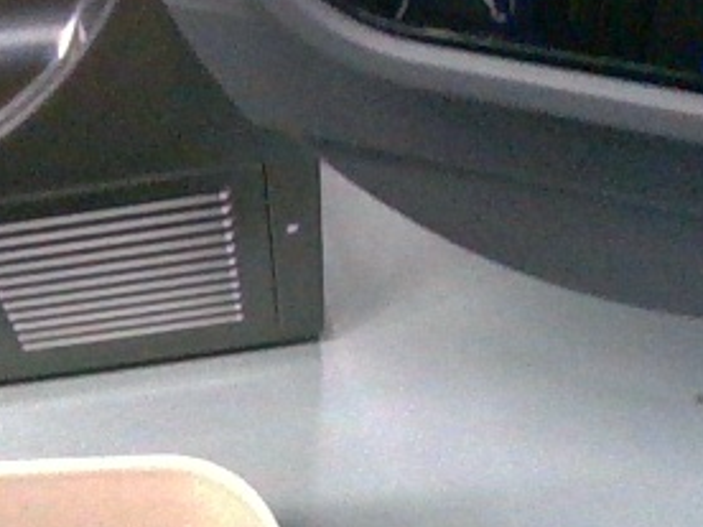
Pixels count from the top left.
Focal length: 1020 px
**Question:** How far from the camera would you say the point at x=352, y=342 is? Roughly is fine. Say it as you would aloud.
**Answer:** Seven hundred thirty-six millimetres

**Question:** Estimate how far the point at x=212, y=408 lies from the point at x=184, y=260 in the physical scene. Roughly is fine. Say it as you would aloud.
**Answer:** One hundred twenty millimetres

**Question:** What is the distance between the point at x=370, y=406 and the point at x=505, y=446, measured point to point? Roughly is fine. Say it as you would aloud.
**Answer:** Ninety-five millimetres

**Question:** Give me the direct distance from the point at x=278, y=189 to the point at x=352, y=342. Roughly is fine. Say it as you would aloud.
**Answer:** One hundred seventy-two millimetres

